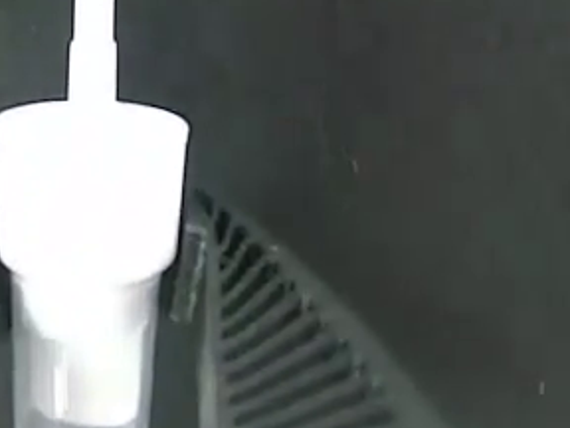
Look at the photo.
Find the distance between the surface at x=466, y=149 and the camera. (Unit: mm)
about 183mm
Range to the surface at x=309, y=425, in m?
about 0.097m
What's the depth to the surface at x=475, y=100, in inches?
about 7.2in
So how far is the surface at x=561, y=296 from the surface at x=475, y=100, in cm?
about 4.2cm
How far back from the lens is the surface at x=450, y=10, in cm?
about 18.0cm
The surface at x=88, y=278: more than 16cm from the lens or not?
nope
